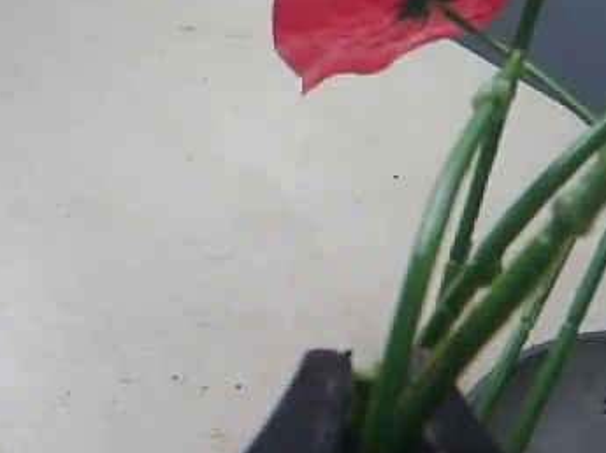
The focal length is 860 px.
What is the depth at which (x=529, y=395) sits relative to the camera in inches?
12.03

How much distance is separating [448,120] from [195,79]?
150mm

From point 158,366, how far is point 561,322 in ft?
0.566

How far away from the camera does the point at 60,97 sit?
441 millimetres

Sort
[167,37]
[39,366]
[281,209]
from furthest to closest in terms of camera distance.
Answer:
[167,37]
[281,209]
[39,366]

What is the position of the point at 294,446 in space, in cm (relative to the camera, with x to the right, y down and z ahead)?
(-0.1, 2.2, 9.0)

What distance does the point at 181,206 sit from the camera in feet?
1.259

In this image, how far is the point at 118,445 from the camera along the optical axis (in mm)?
273

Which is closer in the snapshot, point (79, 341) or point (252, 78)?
point (79, 341)

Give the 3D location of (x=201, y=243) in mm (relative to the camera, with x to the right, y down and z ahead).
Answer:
(-42, 7, 365)

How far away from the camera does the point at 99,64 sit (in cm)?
47.8

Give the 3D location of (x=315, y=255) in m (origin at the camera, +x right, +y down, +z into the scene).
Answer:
(0.005, 0.012, 0.373)

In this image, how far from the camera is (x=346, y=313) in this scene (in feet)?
1.135

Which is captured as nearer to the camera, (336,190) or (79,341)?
(79,341)

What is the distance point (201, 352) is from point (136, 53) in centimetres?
24.3

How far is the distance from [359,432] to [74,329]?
0.760 ft

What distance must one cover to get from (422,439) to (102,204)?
0.986 feet

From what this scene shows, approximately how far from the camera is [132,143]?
0.419 m

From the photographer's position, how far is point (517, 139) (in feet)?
1.684

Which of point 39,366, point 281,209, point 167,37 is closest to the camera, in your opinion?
point 39,366

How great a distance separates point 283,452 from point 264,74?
437 millimetres

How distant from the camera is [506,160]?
485 millimetres
